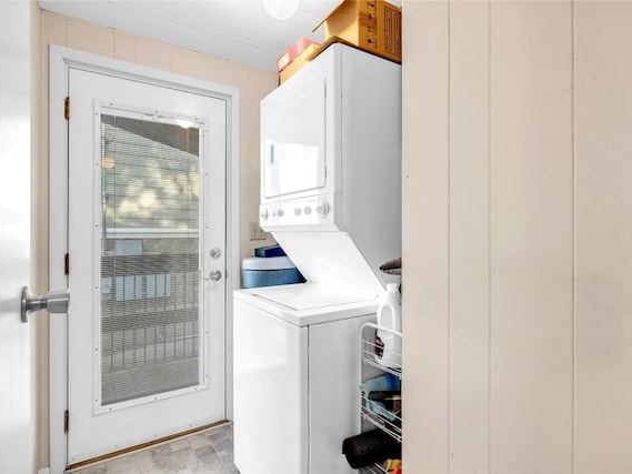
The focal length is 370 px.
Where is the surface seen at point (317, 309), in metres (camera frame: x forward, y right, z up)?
(1.43, 0.01, -0.28)

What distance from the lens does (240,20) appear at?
6.46 ft

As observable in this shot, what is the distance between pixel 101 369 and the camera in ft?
6.89

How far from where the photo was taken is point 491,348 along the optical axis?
2.60 feet

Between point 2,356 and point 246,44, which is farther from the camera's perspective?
point 246,44

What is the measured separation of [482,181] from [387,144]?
71 centimetres

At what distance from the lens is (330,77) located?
4.50 ft

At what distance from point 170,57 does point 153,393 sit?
1981mm

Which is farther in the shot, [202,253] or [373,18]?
[202,253]

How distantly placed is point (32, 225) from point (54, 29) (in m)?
1.01

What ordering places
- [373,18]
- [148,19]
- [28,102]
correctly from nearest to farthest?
1. [28,102]
2. [373,18]
3. [148,19]

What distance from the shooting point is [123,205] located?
2142mm

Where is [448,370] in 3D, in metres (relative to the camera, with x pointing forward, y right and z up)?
(0.90, 0.32, -0.33)

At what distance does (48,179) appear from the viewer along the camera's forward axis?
1953mm

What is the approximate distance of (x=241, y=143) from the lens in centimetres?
245

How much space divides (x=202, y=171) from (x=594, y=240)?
2.13 meters

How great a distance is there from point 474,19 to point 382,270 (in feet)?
2.79

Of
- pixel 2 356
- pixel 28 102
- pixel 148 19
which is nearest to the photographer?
pixel 2 356

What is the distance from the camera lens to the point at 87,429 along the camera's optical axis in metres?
2.06

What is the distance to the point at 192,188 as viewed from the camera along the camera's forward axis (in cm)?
232

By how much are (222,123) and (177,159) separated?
375 millimetres

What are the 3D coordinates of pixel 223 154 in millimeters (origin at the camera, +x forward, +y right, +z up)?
(2411, -586, 526)
